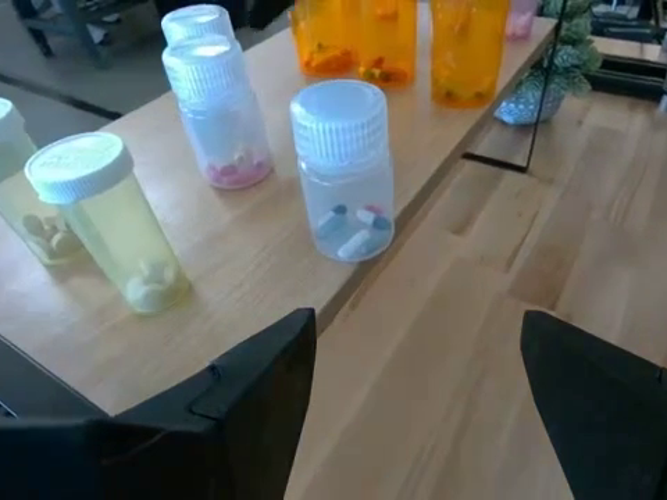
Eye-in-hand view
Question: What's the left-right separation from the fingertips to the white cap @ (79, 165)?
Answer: Left: 3.8 inches.

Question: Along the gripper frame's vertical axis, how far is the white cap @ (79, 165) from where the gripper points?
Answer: Up: 1.4 inches.

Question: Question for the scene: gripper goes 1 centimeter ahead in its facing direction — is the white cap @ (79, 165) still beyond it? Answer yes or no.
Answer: Yes.

